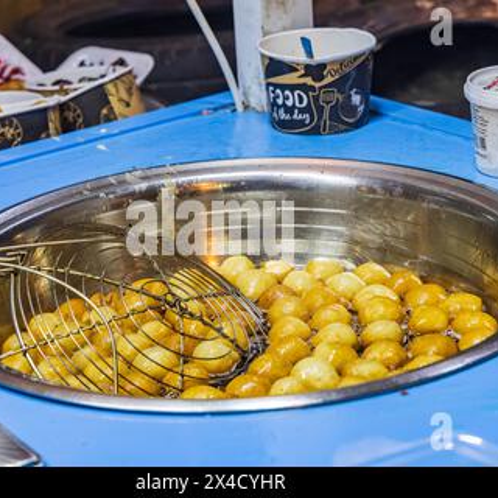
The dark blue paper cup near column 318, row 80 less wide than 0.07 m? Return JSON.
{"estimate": false}

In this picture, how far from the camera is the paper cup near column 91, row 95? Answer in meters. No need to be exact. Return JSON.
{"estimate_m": 1.8}

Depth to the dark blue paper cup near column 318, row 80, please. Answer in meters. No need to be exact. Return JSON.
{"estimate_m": 1.6}

